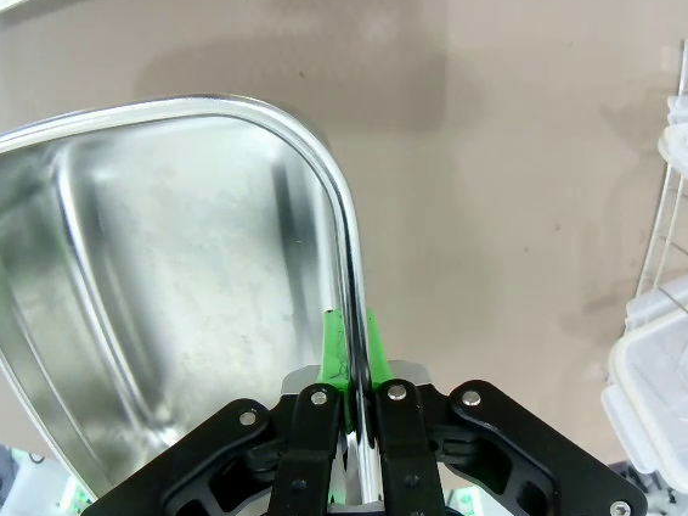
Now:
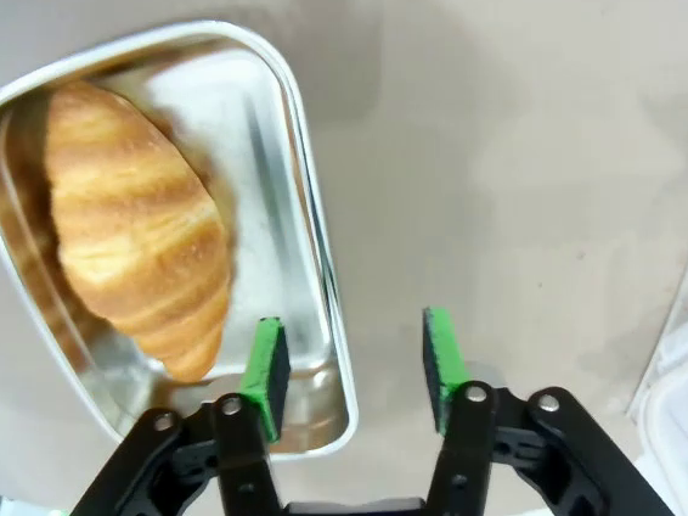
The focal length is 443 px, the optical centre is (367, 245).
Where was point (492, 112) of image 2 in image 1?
[488, 117]
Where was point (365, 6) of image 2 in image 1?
[403, 42]
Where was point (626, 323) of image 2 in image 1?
[599, 290]
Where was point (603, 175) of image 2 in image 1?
[571, 166]
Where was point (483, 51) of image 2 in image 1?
[481, 75]
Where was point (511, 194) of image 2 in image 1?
[501, 176]
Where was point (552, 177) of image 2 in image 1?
[532, 165]
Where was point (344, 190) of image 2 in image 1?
[383, 168]
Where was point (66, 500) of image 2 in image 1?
hidden
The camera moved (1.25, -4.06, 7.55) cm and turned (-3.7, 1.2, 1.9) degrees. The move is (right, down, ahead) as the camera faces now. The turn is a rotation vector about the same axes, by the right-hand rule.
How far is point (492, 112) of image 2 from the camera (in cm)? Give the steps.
Same point in image 1: (488, 117)
Lens distortion: too large to triangulate
Depth ≈ 17.8 cm
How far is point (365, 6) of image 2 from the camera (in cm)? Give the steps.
Same point in image 1: (403, 42)
Lens distortion: too large to triangulate
Depth ≈ 15.3 cm
